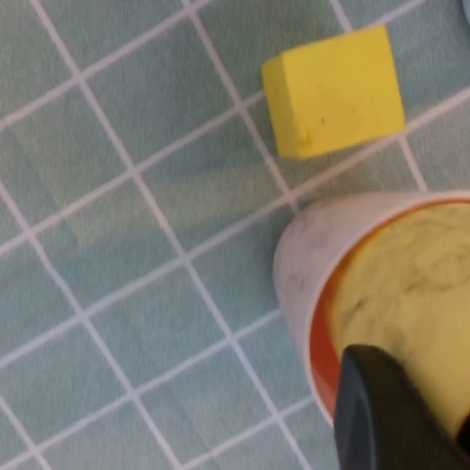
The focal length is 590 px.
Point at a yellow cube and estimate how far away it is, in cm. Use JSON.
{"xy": [332, 88], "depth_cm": 19.4}
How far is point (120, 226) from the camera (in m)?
0.235
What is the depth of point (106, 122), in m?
0.229
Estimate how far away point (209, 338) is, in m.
0.245
